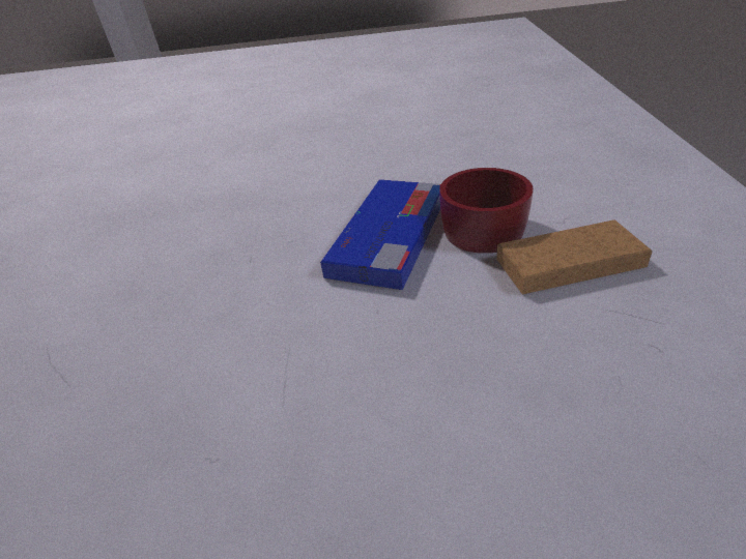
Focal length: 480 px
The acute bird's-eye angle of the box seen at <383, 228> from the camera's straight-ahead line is 24°.
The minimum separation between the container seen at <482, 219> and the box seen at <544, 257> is 0.5 cm.
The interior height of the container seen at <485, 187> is 2.3 cm.
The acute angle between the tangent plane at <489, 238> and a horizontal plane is 83°.
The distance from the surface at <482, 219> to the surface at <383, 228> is 5.6 cm.
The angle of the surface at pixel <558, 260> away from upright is 90°.
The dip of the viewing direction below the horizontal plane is 38°.
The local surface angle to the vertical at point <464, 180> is 1°.
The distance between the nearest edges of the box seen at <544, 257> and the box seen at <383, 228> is 4.2 cm.
